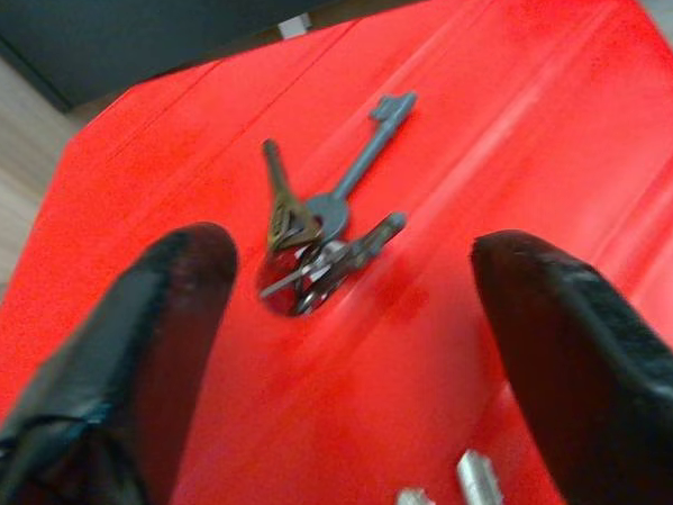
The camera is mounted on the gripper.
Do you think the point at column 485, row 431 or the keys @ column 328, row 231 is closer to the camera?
It's the point at column 485, row 431.
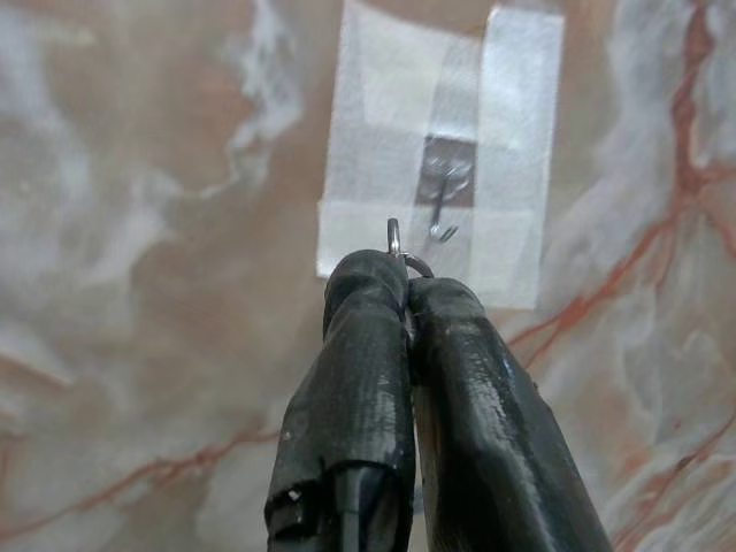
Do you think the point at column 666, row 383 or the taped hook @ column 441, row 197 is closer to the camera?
It's the taped hook @ column 441, row 197.
